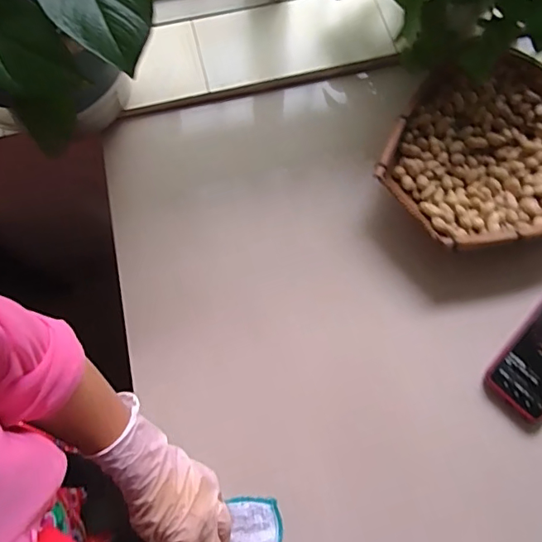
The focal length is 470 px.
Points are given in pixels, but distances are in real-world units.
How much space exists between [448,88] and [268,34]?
311 millimetres

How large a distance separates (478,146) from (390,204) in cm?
15.6

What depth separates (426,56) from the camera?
694 mm

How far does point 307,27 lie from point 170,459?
67.6 cm

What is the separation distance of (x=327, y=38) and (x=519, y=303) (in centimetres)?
53.1

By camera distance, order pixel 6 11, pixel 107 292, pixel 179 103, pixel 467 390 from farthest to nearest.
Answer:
1. pixel 107 292
2. pixel 179 103
3. pixel 467 390
4. pixel 6 11

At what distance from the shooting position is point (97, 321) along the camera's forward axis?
0.889 meters

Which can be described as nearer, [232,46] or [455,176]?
[455,176]

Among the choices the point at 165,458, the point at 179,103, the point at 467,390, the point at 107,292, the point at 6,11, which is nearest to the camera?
the point at 6,11

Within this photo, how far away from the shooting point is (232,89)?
2.305ft

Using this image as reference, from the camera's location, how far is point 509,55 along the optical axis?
64.4 centimetres

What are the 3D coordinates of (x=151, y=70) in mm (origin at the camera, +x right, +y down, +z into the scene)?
(-198, -332, 754)

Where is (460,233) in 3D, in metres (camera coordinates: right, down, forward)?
(0.242, -0.049, 0.595)

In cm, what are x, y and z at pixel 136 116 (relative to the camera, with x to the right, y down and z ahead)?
(-20.3, -23.5, 69.6)

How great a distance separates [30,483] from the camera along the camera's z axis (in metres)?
0.309

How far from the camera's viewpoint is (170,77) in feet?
2.504

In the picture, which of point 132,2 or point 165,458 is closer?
point 132,2

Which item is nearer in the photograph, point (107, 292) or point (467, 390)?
point (467, 390)

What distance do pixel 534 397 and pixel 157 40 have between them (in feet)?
2.399

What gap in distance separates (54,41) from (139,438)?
35.8cm

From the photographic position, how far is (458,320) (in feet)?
2.030

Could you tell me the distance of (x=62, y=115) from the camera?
0.417m

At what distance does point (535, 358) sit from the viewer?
1.917 ft
